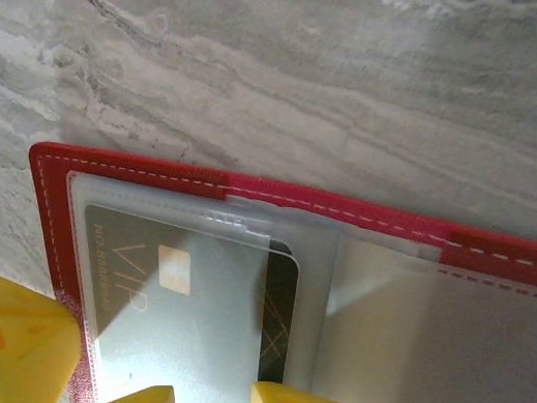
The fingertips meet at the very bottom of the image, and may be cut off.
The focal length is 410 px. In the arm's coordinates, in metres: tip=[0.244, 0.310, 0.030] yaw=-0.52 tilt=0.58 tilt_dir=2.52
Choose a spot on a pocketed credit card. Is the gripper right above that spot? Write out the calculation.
Pocketed credit card: pixel (194, 308)
Going straight down, the gripper lands at: (234, 380)
Gap right in the image ≈ -0.010 m
Gap up in the image ≈ 0.018 m
Image right, in the arm's axes = (cos(yaw), sin(yaw)) = (cos(-0.52), sin(-0.52)) = (0.868, -0.497)
Image up, in the arm's axes = (-sin(yaw), cos(yaw)) = (0.497, 0.868)
Move = gap right * image right + gap up * image up = -0.010 * (0.868, -0.497) + 0.018 * (0.497, 0.868) = (0.000, 0.021) m
New position = tip + move = (0.244, 0.310) + (0.000, 0.021) = (0.244, 0.331) m
Distance to move = sqrt(0.000^2 + 0.021^2) = 0.021 m
Lined up (within 0.02 m)? 0.021 >= 0.02, so no
